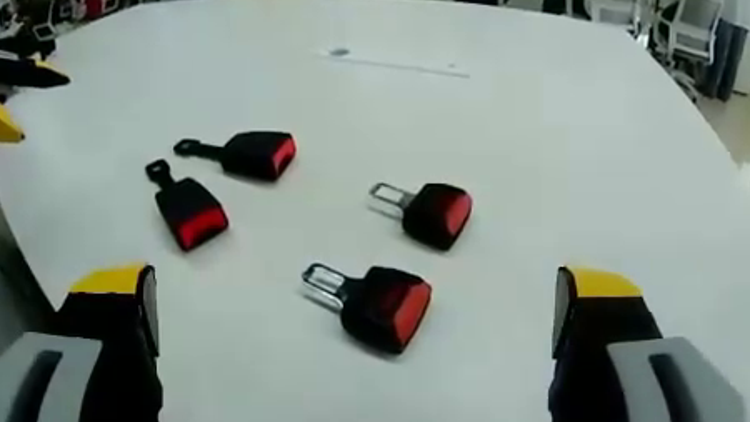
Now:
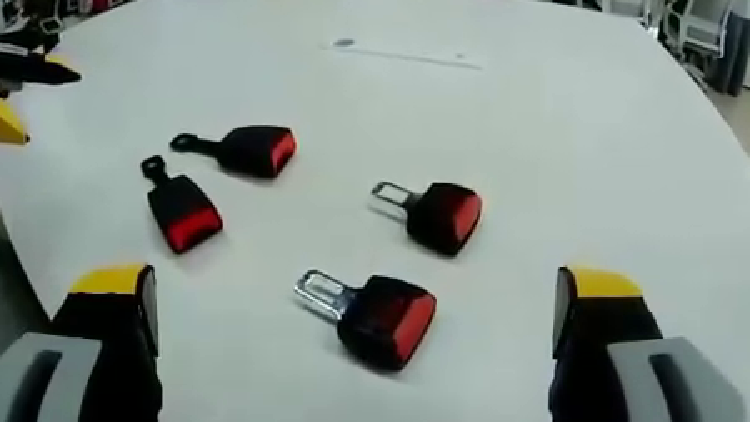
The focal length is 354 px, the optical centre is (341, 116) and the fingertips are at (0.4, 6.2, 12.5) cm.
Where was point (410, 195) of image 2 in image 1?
[405, 195]
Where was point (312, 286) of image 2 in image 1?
[316, 278]
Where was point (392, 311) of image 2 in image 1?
[391, 298]
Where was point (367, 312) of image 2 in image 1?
[368, 300]
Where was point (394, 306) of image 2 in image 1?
[392, 293]
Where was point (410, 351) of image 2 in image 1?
[409, 335]
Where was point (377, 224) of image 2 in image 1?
[374, 221]
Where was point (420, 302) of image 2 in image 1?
[417, 290]
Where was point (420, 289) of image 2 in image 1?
[417, 278]
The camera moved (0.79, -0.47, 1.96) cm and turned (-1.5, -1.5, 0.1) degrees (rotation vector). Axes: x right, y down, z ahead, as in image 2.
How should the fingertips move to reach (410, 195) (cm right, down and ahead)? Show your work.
Same point in image 1: (405, 195)
Lens distortion: small
With the camera's turn undone = (405, 195) rotated by (1.5, 1.5, -0.1) degrees = (414, 186)
Disparity in y = 186 − 195 = -9 px, too small to triangulate
Depth ≈ 28.9 cm
Right of the camera ≈ 5.8 cm
Down from the camera ≈ 6.7 cm
Offset = (right, down, depth) − fingertips = (5.8, 6.7, 28.9) − (0.4, 6.2, 12.5) = (5.4, 0.5, 16.4) cm
Would the fingertips close on that exact spot? no
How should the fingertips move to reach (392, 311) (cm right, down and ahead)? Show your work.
Same point in image 1: (391, 298)
Lens distortion: too large to triangulate
Depth ≈ 18.0 cm
Right of the camera ≈ 2.9 cm
Down from the camera ≈ 11.2 cm
Offset = (right, down, depth) − fingertips = (2.9, 11.2, 18.0) − (0.4, 6.2, 12.5) = (2.5, 5.0, 5.5) cm
Would the fingertips close on that exact spot? no
